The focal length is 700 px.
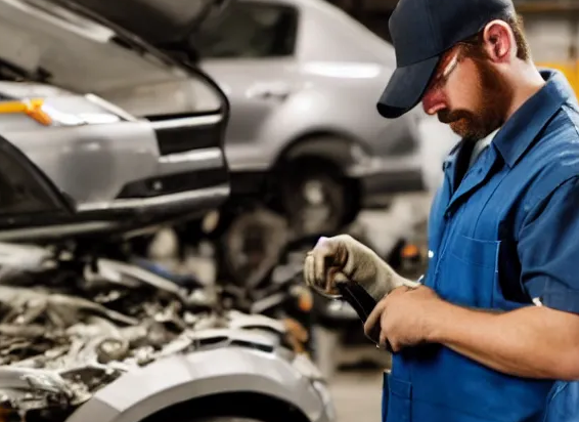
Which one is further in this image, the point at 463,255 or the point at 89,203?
the point at 89,203

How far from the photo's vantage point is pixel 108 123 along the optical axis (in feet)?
6.90

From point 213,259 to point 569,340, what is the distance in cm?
176

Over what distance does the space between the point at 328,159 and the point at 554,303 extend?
165cm

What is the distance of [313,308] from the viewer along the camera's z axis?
2.73 m

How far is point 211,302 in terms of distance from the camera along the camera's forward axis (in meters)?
2.45

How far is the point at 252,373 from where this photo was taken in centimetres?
192

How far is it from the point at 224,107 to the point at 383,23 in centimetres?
62

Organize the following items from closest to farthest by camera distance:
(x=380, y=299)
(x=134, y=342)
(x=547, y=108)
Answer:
(x=547, y=108)
(x=380, y=299)
(x=134, y=342)

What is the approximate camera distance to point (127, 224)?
224 cm

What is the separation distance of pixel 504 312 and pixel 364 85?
1.52 metres

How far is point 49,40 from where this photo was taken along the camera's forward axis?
206 cm

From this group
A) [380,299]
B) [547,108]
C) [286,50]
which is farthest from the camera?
[286,50]

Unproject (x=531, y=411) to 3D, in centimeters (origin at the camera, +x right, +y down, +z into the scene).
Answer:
(40, 33, 115)

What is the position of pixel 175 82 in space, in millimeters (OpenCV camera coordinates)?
(-367, -413, 2246)

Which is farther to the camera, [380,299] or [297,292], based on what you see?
[297,292]

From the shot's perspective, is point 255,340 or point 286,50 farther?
point 286,50

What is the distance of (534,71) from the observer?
1.21 m

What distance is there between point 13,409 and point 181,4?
1313 mm

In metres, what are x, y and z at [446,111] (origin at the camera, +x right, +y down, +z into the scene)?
(0.28, -0.18, 1.22)

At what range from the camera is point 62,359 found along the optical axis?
1.90m

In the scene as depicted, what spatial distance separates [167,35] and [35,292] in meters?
0.94

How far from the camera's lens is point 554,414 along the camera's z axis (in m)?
1.16
